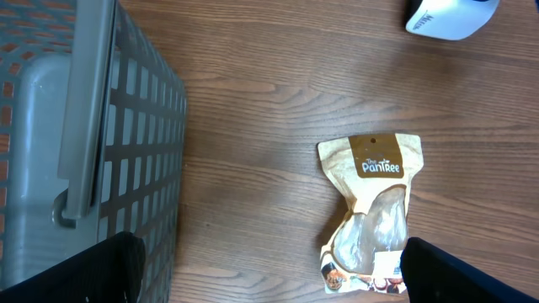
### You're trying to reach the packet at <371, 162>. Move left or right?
Going by the photo, right.

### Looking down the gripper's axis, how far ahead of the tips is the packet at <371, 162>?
Close to 26.0 centimetres.

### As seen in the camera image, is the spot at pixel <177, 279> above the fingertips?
No.

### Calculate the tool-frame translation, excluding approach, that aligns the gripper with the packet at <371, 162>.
The gripper should go 13.8 centimetres right and 10.5 centimetres down.

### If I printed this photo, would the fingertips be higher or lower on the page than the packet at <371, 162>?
The fingertips are lower in the photo.

